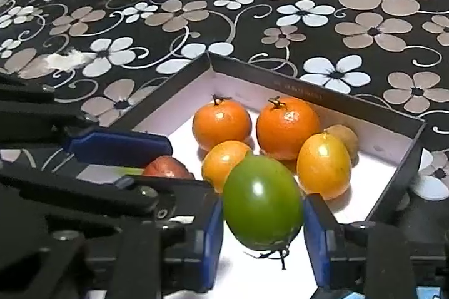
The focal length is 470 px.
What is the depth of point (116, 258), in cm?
8.1
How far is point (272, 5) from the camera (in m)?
0.485
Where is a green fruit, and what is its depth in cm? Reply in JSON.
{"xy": [262, 201], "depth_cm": 14.0}
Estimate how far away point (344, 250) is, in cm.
10.2
